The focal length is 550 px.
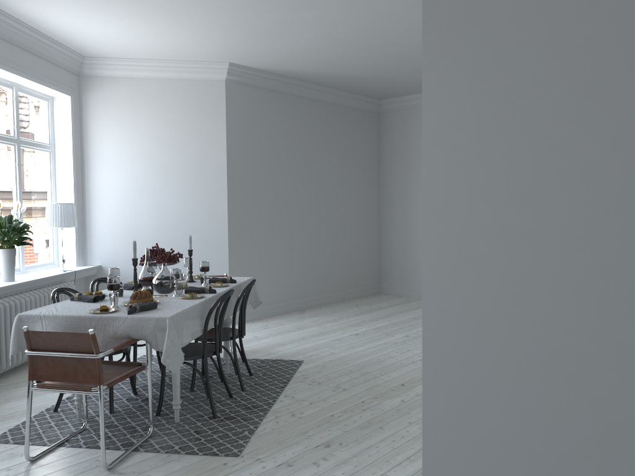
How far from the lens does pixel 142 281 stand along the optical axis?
454cm

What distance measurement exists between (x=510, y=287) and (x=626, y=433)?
16.4 inches

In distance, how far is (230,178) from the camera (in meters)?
7.12

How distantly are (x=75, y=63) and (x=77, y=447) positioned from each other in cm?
471

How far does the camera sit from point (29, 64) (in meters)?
5.69

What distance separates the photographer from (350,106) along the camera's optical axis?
8.92 metres

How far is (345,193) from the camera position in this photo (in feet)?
29.3

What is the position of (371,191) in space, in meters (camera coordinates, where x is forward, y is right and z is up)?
(9.46, 0.93, 0.79)

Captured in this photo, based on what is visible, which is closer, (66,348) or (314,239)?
(66,348)

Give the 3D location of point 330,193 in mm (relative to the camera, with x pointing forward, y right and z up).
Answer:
(8641, 209, 706)

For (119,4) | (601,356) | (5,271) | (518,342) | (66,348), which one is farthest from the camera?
(5,271)

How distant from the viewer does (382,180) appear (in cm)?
957

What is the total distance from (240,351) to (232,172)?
295 centimetres

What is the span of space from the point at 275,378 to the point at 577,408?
3.78m

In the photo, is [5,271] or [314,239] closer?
[5,271]

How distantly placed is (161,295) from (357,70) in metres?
4.49

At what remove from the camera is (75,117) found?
6597 mm

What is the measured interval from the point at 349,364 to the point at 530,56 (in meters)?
4.28

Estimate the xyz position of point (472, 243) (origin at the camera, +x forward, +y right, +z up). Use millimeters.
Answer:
(1491, 419, -14)

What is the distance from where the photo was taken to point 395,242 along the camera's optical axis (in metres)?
9.45

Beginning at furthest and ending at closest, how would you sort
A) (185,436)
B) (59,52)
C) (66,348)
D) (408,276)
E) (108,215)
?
(408,276)
(108,215)
(59,52)
(185,436)
(66,348)

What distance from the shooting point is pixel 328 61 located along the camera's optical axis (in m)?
6.86

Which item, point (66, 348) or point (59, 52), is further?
point (59, 52)
